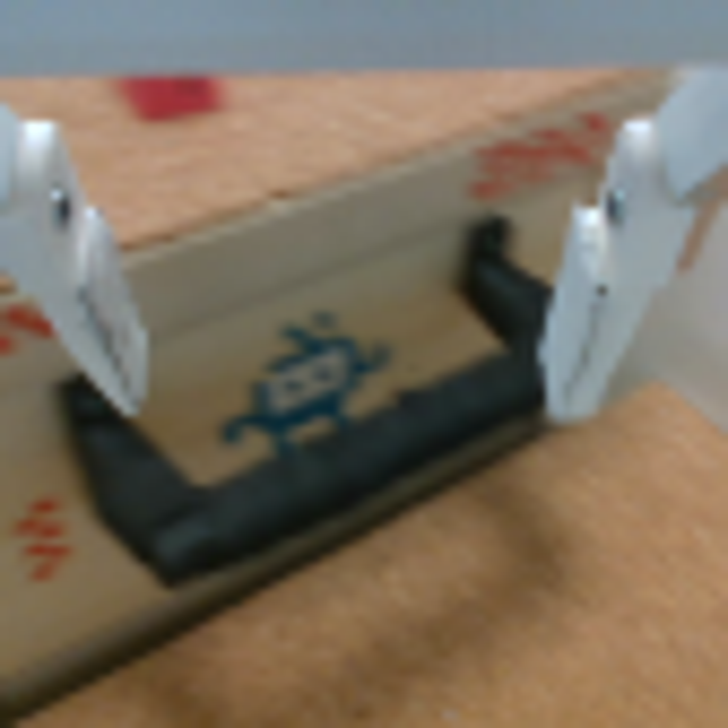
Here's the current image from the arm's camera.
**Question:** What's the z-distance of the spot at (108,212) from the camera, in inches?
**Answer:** 12.6 in.

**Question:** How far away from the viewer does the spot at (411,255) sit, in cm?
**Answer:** 39.3 cm.

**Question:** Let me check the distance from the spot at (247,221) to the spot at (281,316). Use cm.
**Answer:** 5.4 cm.

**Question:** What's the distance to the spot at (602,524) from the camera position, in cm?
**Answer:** 50.1 cm.

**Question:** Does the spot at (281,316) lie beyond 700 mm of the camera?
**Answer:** No.

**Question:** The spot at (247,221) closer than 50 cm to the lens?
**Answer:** Yes.

